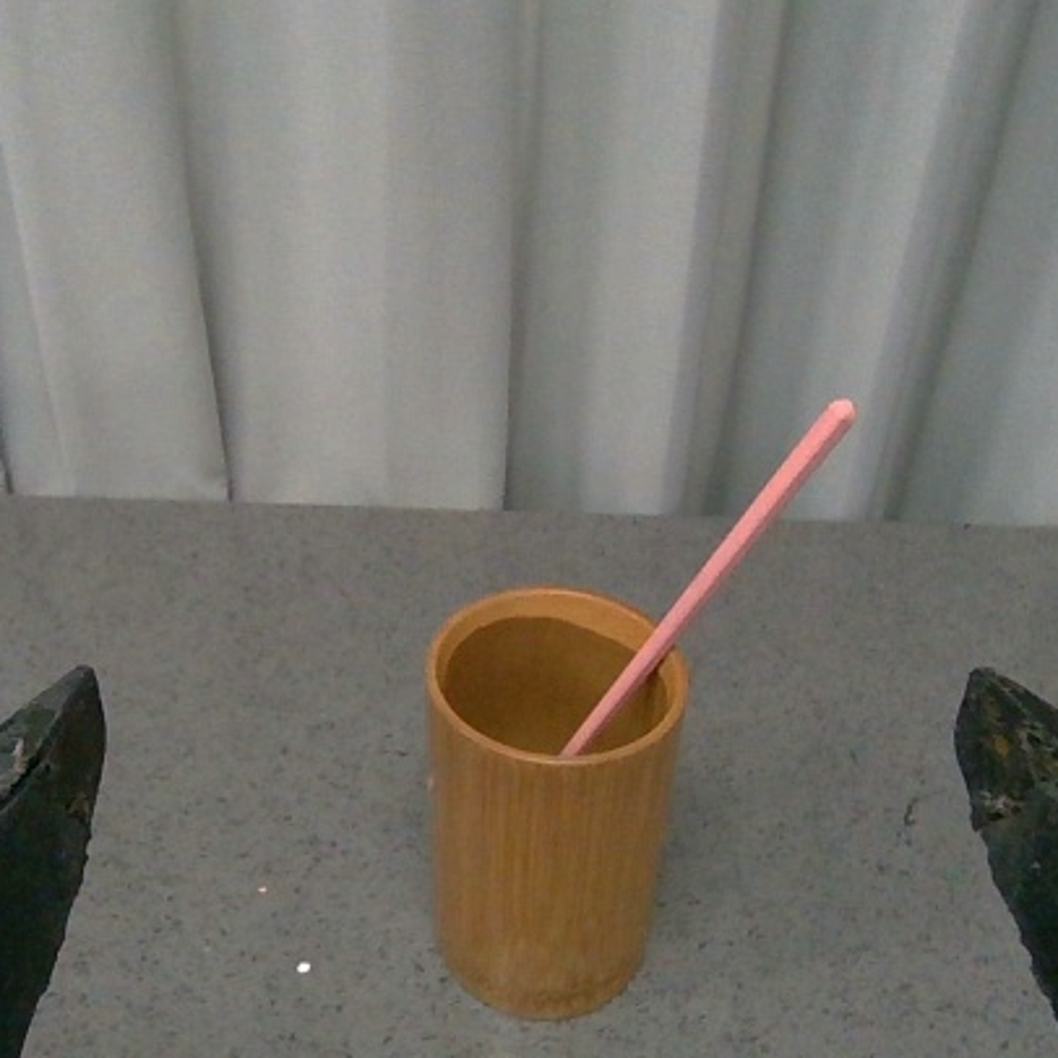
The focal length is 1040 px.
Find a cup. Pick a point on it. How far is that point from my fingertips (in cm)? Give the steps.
Where the fingertips would meet: at (506, 696), depth ≈ 10.0 cm
Cup: at (543, 840), depth ≈ 31.2 cm
Ahead = object depth - fingertip depth = 31.2 - 10.0 = 21.2 cm
Right of the fingertips ≈ 2.8 cm
Down from the fingertips ≈ 9.1 cm
Total distance = √(ahead² + right² + down²) = √(21.2² + 2.8² + 9.1²) = 23.2 cm
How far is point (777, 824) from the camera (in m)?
0.436
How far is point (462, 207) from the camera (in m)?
0.547
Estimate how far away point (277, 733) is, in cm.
48.1
